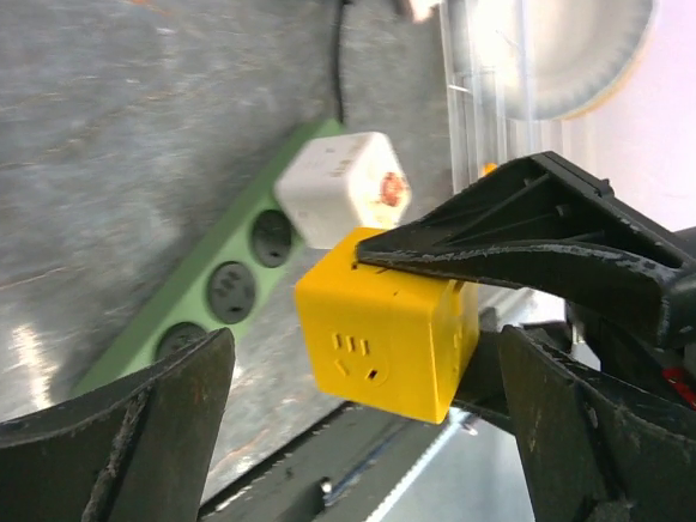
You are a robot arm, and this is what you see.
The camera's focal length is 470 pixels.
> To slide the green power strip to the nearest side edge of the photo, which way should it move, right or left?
Left.
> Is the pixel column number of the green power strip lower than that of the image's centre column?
Yes.
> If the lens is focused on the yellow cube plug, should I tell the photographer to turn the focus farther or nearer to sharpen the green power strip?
Farther.
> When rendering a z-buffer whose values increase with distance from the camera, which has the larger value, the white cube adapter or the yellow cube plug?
The white cube adapter.
